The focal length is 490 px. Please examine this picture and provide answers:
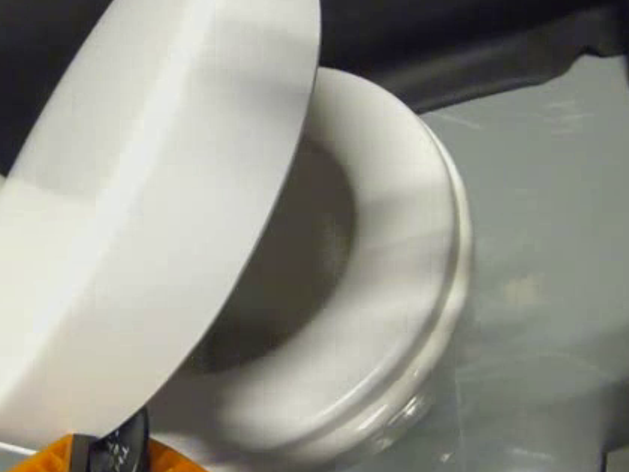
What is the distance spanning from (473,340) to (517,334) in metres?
0.051

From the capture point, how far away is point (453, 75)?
27.34 inches

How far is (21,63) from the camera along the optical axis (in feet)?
1.896

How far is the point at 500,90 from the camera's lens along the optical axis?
663 millimetres

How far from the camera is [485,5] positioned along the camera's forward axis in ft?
1.967

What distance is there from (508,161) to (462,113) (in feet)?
0.385

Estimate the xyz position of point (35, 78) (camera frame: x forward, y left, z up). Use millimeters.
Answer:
(610, 394, 280)

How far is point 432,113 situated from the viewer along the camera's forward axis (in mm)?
688

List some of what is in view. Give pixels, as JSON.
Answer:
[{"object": "toilet lid", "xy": [141, 180]}, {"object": "floor", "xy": [620, 195]}, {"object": "seat", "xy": [388, 285]}]

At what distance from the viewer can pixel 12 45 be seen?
54.8 cm

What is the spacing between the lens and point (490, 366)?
48.0 centimetres

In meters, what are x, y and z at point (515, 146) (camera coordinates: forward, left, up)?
(0.599, -0.276, 0.127)

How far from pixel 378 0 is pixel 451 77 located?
0.583 feet

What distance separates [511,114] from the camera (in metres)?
0.624

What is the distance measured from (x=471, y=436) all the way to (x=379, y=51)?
0.561 meters
